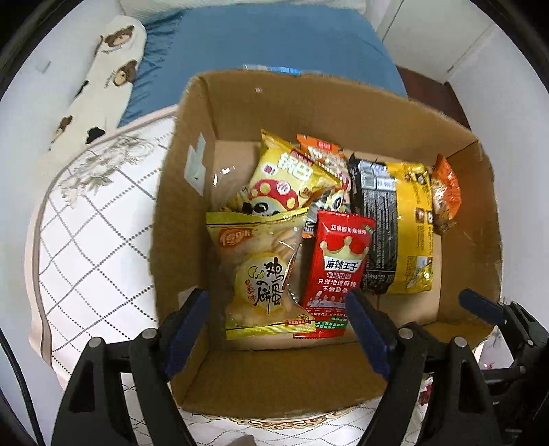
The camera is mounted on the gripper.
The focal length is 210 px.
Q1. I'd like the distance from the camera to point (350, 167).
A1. 221 mm.

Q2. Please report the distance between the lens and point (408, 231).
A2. 192 mm.

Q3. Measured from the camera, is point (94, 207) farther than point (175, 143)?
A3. Yes.

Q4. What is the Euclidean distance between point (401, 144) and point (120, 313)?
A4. 397 mm.

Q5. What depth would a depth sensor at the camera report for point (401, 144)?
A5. 207 mm.

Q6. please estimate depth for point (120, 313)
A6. 185 mm.

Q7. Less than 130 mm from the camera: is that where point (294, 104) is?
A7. No.

